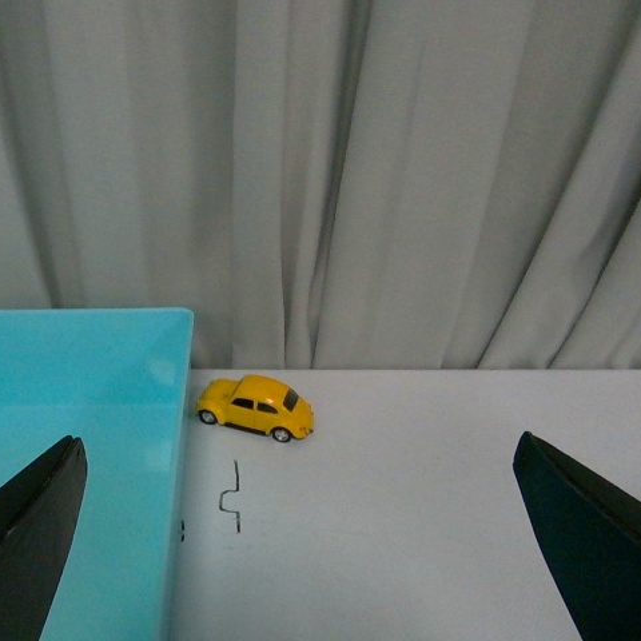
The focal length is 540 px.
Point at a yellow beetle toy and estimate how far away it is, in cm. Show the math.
Pixel: (257, 410)
Edge pixels: (203, 392), (313, 419)
Size in the image = sqrt((313 - 203)^2 + (419 - 392)^2) = 113 px
Physical size ≈ 10.1 cm
Depth = focal length * physical size / size in the image = 540 * 10.1 / 113 = 48.3 cm
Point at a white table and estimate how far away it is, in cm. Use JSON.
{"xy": [432, 508], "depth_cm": 41.3}
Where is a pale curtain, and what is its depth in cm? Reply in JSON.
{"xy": [351, 175], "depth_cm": 43.2}
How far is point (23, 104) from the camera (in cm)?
41.6
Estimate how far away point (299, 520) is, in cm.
40.1
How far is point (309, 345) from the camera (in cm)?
55.1
